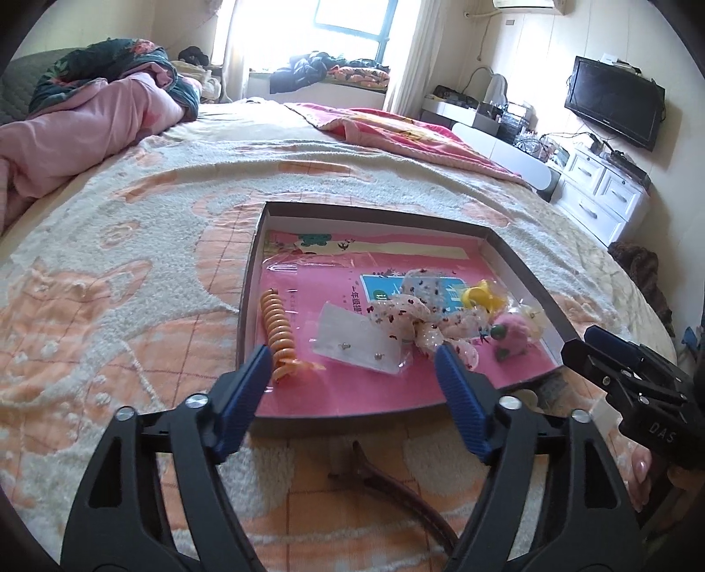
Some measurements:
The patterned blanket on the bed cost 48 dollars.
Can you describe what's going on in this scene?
A gripper with dark blue finger pads is held over a bed covered with a patterned orange and white blanket. In front of it sits a shallow box with a pink bottom, holding a few small items such as a coiled tan object and a spotted fabric bow. Behind are rumpled bedding, a bright window and white drawers, and a second black gripper shows at the right edge.
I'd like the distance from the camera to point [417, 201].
About 450 millimeters from the camera.
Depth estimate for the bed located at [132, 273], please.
Estimated at 208 millimeters.
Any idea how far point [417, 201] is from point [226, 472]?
It's about 457 millimeters.
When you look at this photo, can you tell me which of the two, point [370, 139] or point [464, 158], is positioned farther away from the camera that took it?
Point [464, 158] is further.
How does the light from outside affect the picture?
The window at the back is very bright and looks washed out.
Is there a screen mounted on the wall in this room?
Yes, a dark flat screen is mounted on the wall on the right.
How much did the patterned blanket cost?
The patterned blanket cost 48 dollars.
